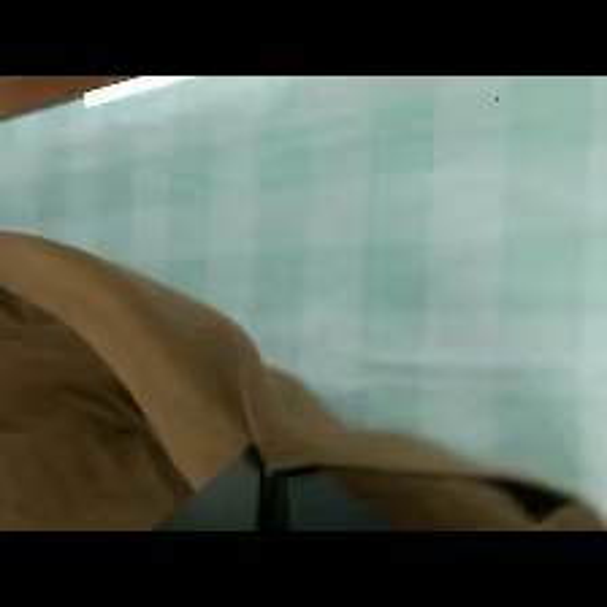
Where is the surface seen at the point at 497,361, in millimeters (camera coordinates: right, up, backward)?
(116, -12, -308)

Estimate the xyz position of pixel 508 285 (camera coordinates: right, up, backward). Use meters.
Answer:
(0.121, 0.025, -0.307)

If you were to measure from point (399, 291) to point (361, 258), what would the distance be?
3.1 centimetres

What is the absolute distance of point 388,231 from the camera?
1.140 feet

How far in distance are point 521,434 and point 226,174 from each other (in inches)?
9.77

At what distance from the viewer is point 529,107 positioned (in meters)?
0.308

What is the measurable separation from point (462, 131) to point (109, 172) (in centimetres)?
27.8

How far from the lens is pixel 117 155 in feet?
1.587

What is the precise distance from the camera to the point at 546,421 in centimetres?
29.3

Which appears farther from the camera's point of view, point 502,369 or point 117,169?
point 117,169

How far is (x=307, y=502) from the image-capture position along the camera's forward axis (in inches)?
5.68

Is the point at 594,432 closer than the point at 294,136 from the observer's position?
Yes

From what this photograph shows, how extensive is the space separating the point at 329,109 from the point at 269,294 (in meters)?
0.117

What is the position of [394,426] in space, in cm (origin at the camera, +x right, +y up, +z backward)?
(7.1, -4.9, -33.7)

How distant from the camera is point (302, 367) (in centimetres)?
37.3

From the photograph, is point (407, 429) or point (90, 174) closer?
point (407, 429)

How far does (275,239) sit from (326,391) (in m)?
0.103

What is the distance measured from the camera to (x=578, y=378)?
0.939 ft

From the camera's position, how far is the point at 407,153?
343 mm

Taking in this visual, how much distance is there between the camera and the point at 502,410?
1.000 feet

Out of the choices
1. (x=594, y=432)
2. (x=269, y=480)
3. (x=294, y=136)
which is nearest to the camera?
(x=269, y=480)

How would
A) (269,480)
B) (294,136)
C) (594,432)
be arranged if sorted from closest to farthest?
(269,480), (594,432), (294,136)
